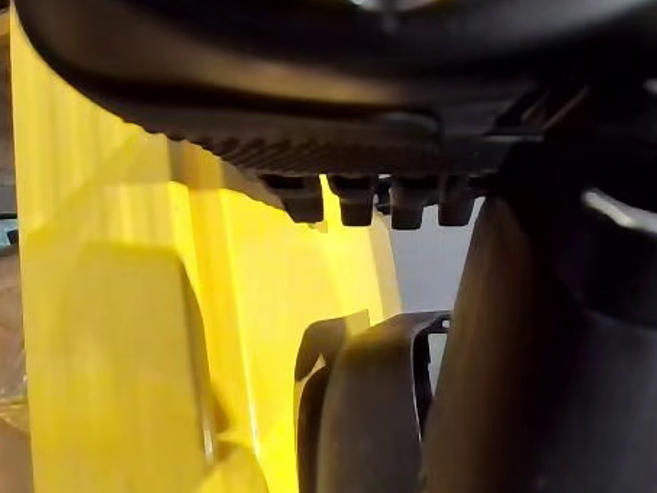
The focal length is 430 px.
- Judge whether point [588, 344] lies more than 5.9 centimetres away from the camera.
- no
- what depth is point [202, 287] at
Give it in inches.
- 4.1 inches
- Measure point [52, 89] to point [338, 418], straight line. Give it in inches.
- 4.6 inches
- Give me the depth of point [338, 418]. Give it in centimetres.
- 13.4 centimetres
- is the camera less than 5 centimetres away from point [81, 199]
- no
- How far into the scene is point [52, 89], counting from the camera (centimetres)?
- 11.3 centimetres
